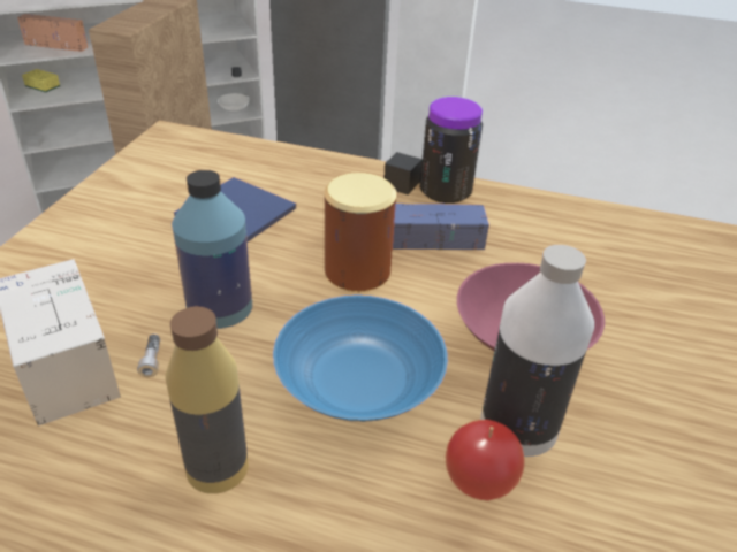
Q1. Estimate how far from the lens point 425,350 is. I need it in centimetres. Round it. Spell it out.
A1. sixty-four centimetres

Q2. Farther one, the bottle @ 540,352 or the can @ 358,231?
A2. the can

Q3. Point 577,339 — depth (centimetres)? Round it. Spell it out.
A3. fifty centimetres

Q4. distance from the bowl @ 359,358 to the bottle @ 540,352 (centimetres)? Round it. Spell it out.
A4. twenty-one centimetres

